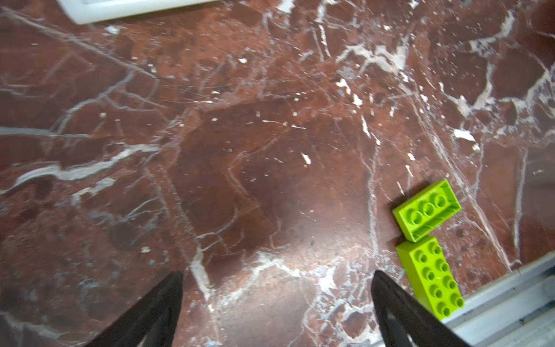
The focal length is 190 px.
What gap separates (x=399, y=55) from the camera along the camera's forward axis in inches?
8.80

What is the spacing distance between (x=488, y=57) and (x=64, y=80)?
18.18 inches

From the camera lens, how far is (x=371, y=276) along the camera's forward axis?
0.19 meters

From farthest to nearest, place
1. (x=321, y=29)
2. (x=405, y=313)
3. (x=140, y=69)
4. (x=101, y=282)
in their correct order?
(x=321, y=29)
(x=140, y=69)
(x=101, y=282)
(x=405, y=313)

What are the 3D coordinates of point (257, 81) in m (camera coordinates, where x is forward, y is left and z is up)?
(0.198, 0.019, 0.087)

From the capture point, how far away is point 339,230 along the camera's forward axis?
194 mm

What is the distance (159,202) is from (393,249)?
0.761 ft

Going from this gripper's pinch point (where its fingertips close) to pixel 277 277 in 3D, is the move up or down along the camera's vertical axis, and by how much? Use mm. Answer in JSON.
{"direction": "down", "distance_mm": 41}

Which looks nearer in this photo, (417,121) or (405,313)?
(405,313)

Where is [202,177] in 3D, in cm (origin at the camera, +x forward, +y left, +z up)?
(18.2, 7.0, -0.4)

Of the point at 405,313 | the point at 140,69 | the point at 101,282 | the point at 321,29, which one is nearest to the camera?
the point at 405,313

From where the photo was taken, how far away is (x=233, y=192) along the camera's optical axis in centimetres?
18.5

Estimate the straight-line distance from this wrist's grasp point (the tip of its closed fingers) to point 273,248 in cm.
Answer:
9.2

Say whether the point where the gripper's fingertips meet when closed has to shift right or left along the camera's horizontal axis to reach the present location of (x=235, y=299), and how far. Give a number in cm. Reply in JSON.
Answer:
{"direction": "left", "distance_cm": 3.6}

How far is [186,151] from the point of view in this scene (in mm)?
183

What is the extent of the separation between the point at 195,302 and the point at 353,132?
0.709 ft

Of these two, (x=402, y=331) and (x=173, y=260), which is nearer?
(x=402, y=331)

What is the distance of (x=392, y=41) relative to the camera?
0.735ft

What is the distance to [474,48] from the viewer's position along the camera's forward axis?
0.24 m

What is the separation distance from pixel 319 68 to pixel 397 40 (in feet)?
0.34

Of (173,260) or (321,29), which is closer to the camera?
(173,260)

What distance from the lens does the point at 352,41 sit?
217mm

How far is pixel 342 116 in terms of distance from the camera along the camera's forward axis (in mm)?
207

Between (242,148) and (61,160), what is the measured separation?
156mm

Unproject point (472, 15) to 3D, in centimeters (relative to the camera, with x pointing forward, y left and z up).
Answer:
(24.3, -24.6, 18.4)

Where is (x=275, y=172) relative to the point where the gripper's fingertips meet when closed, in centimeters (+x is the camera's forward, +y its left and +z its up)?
(9.8, 0.0, 5.1)

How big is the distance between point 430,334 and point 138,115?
0.23 metres
